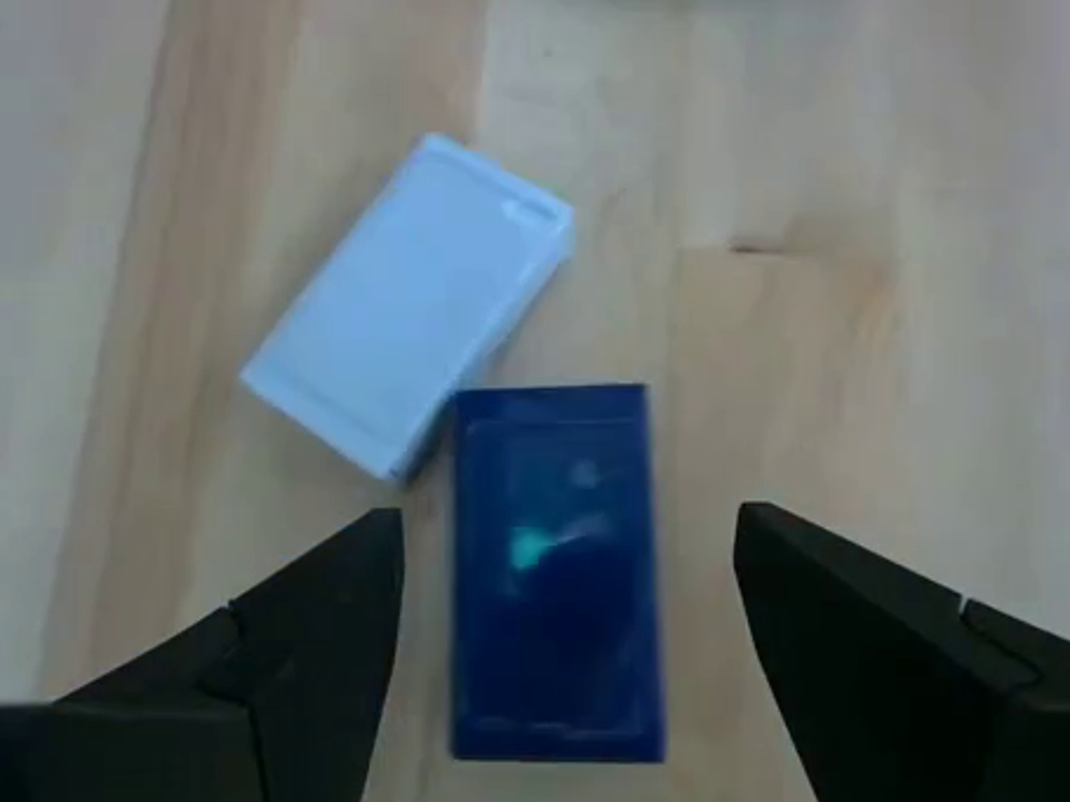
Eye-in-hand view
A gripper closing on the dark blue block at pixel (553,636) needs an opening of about 32 millimeters.
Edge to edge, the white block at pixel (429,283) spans 36 millimeters.
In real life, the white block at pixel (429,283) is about 61 millimeters long.
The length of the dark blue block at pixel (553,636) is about 60 millimeters.
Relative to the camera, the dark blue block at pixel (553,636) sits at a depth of 124 millimeters.
